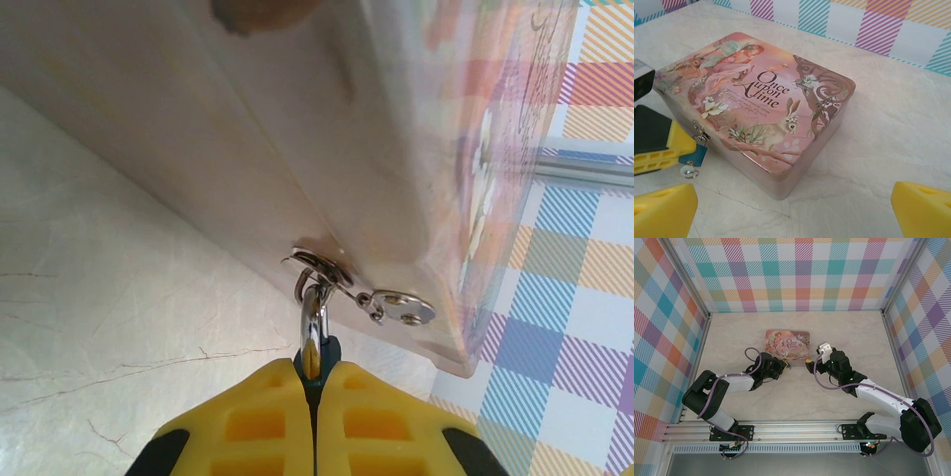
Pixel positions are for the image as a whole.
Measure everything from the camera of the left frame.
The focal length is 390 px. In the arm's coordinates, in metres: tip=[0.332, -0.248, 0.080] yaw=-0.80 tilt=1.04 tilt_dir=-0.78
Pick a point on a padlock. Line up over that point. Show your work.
Padlock: pixel (319, 360)
Where the gripper would land: (148, 312)
Gap right in the image: about -0.001 m
Gap up in the image: about 0.011 m, after correcting for the viewing angle (in raw pixels, the point is below the landing spot)
Image right, in the arm's axes = (cos(yaw), sin(yaw)) = (cos(-0.80), sin(-0.80)) = (0.697, -0.717)
Image up, in the arm's axes = (-sin(yaw), cos(yaw)) = (0.717, 0.697)
Move = gap right * image right + gap up * image up = -0.001 * (0.697, -0.717) + 0.011 * (0.717, 0.697) = (0.007, 0.008) m
New position = tip + move = (0.332, -0.248) + (0.007, 0.008) = (0.339, -0.240) m
Length of the move = sqrt(0.007^2 + 0.008^2) = 0.011 m
Lined up already (within 0.02 m)? 0.011 < 0.02, so yes
